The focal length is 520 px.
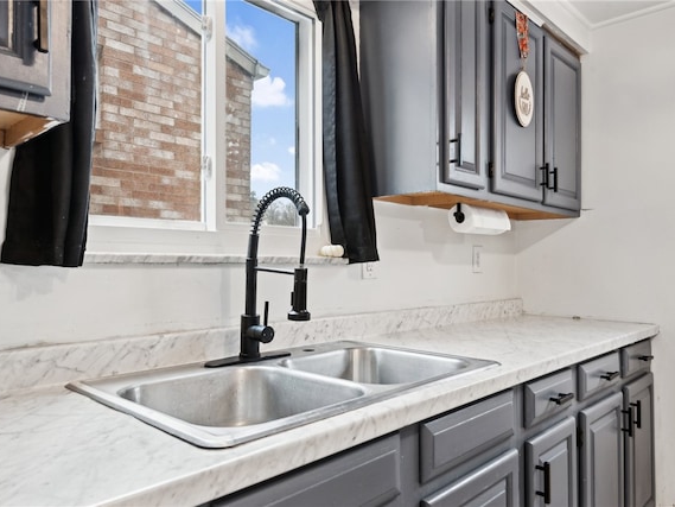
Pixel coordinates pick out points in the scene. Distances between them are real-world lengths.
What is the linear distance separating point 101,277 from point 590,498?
5.59 ft

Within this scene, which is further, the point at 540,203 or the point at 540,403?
the point at 540,203

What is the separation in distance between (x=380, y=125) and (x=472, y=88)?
359 millimetres

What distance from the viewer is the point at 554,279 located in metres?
2.68

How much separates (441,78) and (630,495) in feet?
5.89

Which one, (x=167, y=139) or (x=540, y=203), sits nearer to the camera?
(x=167, y=139)

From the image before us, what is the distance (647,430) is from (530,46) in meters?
1.75

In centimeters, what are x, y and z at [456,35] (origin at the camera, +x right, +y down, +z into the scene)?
(42, -77, 181)

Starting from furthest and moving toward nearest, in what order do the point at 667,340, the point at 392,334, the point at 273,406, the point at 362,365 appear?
1. the point at 667,340
2. the point at 392,334
3. the point at 362,365
4. the point at 273,406

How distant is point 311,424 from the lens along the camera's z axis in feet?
2.83

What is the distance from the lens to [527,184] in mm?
2169

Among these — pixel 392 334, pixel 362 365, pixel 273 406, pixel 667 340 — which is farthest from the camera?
pixel 667 340

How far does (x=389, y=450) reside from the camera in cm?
98

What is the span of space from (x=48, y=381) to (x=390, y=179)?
1.24 metres

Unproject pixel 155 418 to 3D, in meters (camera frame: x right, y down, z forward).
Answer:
(-0.31, 0.28, 0.87)

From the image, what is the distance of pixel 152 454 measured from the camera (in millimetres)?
734

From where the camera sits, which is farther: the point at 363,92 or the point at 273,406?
the point at 363,92

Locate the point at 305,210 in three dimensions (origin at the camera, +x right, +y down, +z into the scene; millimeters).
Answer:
(-85, -114, 1371)

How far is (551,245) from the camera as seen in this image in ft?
8.84

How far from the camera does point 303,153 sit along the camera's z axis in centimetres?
190

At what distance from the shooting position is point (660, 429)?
7.68 ft

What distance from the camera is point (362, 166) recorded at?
71.1 inches

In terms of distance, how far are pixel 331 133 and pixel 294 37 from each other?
42 cm
